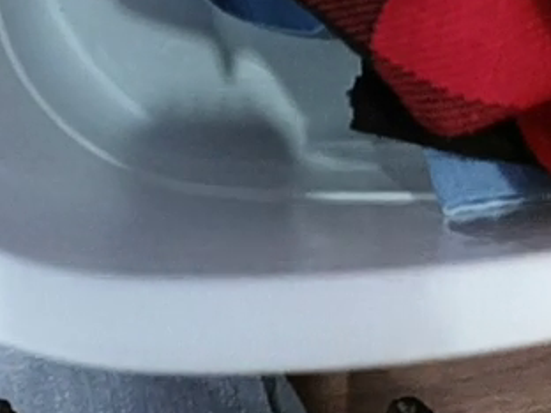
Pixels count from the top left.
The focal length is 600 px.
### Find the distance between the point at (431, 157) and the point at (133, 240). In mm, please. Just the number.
50

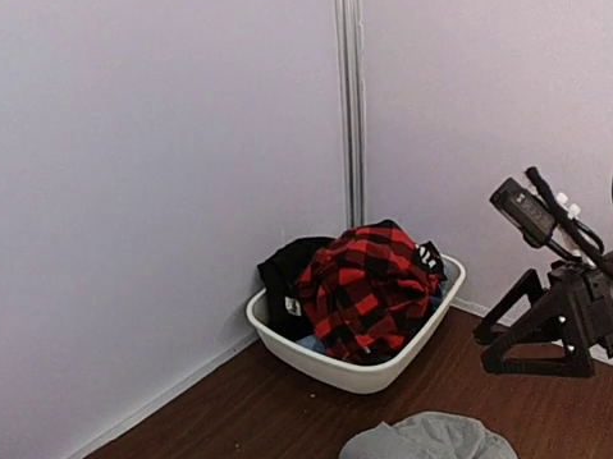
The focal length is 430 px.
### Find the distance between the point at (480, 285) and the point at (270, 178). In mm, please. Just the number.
445

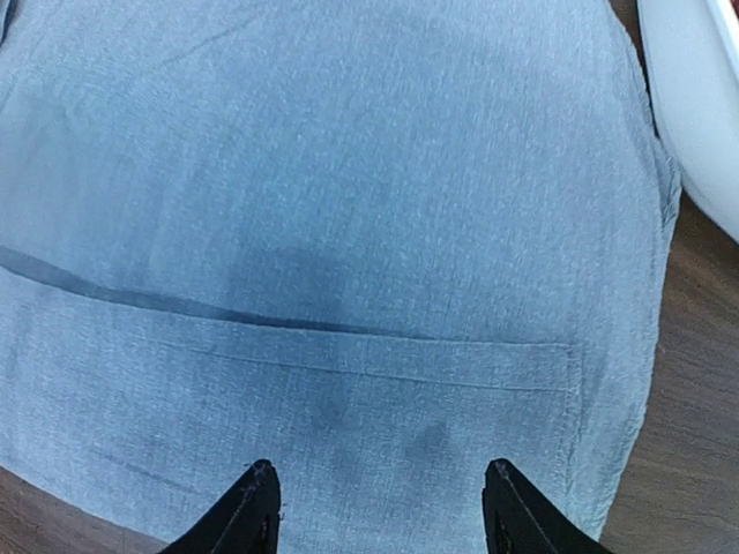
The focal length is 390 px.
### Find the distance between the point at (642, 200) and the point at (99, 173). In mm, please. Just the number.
228

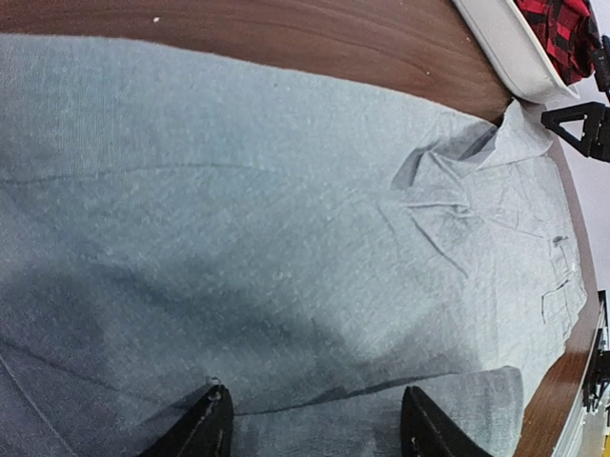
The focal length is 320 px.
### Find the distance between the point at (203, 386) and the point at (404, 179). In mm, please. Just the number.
129

